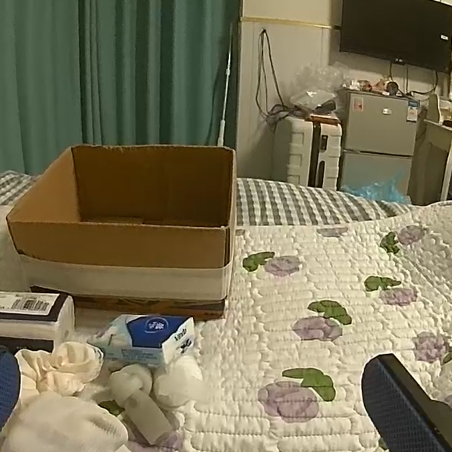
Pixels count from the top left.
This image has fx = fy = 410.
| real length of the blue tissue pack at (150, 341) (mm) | 83 |
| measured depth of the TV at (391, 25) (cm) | 190 |
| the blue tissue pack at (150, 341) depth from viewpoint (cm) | 30 |
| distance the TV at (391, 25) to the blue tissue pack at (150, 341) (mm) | 2335 |
